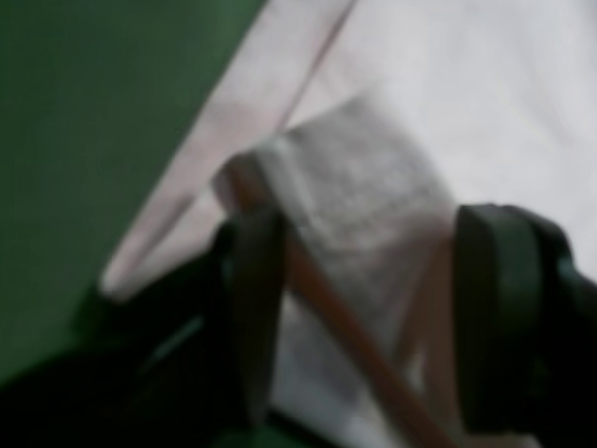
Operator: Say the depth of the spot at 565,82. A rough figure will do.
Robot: About 16 centimeters
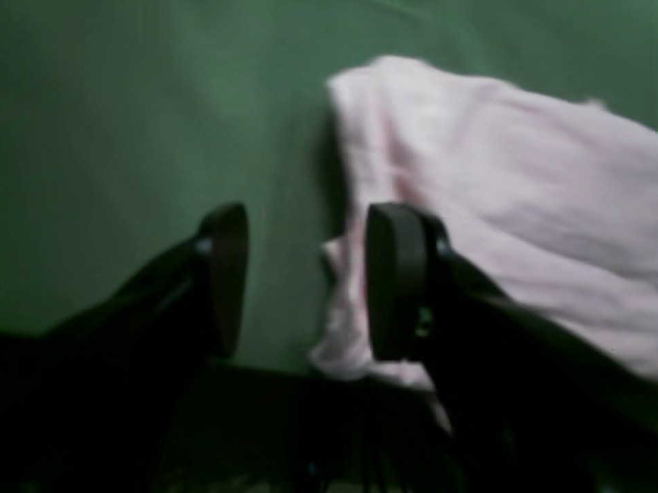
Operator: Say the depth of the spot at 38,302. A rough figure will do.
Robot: About 17 centimeters
